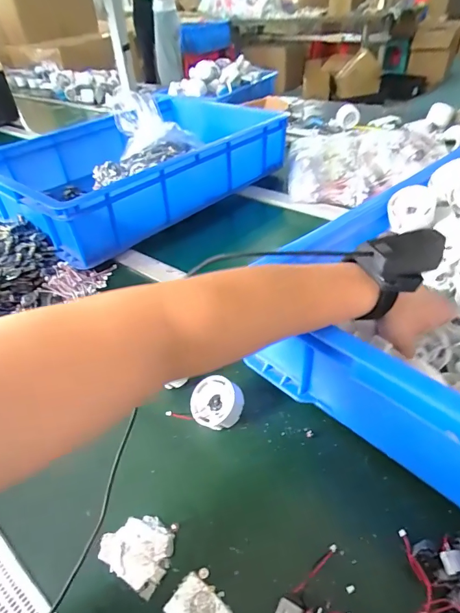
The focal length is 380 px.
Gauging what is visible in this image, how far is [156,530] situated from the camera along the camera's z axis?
0.34 meters

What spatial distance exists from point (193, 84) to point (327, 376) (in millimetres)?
1307

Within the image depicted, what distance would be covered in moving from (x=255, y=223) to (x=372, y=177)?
0.25 metres

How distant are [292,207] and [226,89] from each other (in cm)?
76.2

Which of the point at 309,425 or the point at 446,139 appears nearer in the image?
the point at 309,425

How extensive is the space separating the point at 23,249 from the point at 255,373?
488mm

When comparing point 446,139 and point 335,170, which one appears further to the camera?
point 446,139

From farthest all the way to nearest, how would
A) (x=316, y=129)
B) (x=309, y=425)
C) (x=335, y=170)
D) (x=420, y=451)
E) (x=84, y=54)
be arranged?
1. (x=84, y=54)
2. (x=316, y=129)
3. (x=335, y=170)
4. (x=309, y=425)
5. (x=420, y=451)

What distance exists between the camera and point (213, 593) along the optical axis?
0.30m

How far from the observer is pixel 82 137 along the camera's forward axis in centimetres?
95.0

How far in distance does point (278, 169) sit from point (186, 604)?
89.6 cm

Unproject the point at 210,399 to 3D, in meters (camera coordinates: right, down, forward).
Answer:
(-0.022, 0.104, 0.417)

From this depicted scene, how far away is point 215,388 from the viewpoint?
417 mm

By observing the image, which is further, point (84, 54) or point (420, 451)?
point (84, 54)

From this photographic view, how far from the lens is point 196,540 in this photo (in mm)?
336

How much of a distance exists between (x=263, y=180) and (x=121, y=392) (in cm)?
80.3

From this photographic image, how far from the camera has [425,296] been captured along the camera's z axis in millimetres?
354

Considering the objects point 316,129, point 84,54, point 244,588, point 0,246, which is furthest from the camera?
point 84,54

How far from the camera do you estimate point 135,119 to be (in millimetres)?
954

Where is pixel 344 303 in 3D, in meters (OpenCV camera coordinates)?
(0.092, -0.002, 0.310)

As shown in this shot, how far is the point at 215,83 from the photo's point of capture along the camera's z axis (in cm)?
138.5

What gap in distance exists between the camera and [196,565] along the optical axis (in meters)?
0.32

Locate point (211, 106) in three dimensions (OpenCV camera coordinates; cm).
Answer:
(-5.2, -54.2, 107.9)
